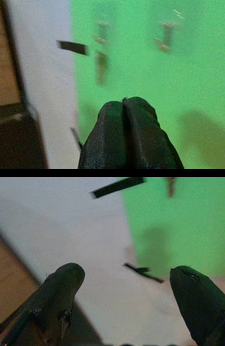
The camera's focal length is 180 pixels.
[request] Compare the depth of the key at (100, 67) and point (216, 127). Which is farther? Answer in a sentence.
[reply] The key at (100, 67) lies farther out.
[request] Tell me how far into the scene point (224, 55) sits, measured from the camera. Tell me briefly.
[reply] Roughly 5.5 inches.
[request] How far is the key at (100, 67) from point (216, 127)? Answer in a sentence.
[reply] The distance is about 6.5 inches.
[request] For this image, determine the depth of point (195, 120). Tell me briefly.
[reply] Close to 6.6 inches.
[request] Report the depth value at point (218, 100). Tell me briefly.
[reply] Looks like 5.9 inches.
[request] From this vantage point, how far off is point (182, 72)? Tell me briefly.
[reply] Roughly 6.7 inches.
[request] Estimate the distance from the camera to point (193, 3). Tell me briefly.
[reply] Roughly 5.9 inches.
[request] quick q: point (212, 68) under 4 inches from the cam? Reply YES or NO.
[reply] NO.
